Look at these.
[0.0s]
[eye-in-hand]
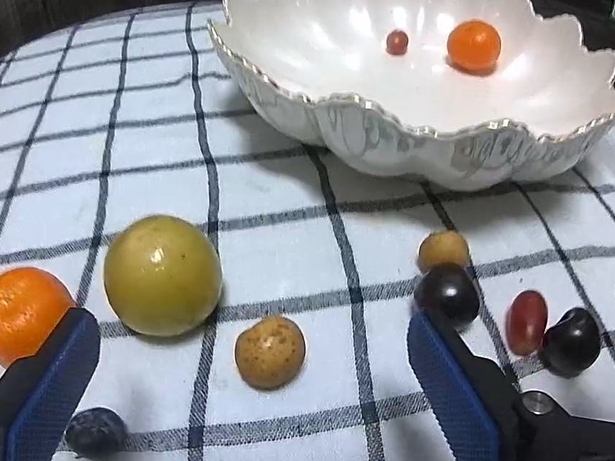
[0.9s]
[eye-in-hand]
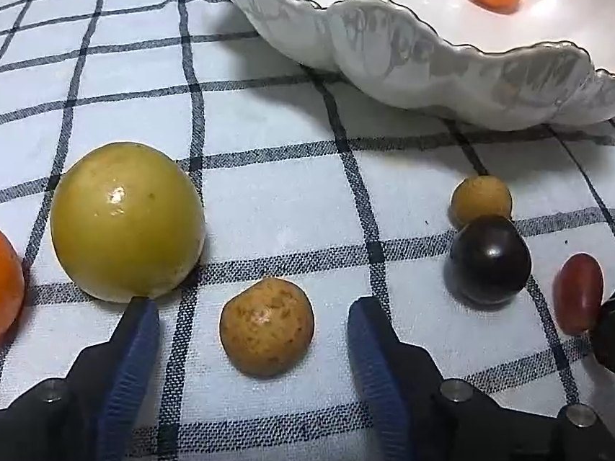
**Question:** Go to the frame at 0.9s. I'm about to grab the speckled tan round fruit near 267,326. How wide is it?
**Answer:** Best guess: 26 mm.

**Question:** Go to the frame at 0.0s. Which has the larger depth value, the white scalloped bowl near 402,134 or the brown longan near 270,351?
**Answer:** The white scalloped bowl sits farther back.

